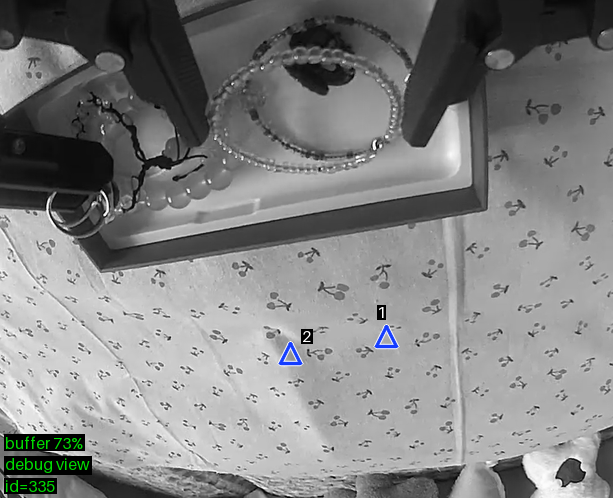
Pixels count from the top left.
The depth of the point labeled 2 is 29 cm.
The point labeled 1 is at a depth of 27 cm.
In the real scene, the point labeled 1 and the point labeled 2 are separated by 7 cm, point to point.
